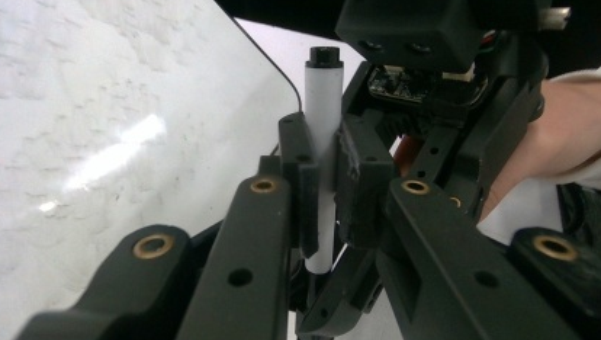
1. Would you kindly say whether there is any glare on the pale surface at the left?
Yes, a bright streak of glare.
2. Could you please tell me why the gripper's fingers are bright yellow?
The gripper's fingers are actually black, not bright yellow.
3. Estimate the camera's range to the white marker at (323, 105). Measure in metres. Answer in JSON.
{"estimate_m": 0.101}
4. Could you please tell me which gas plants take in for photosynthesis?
Carbon dioxide.
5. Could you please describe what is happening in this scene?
Black gripper jaws are holding a slim cylindrical object upright over a pale, shiny surface. More black mechanical parts are visible behind it, with some exposed electronics. Part of a person's arm can be seen on the right.
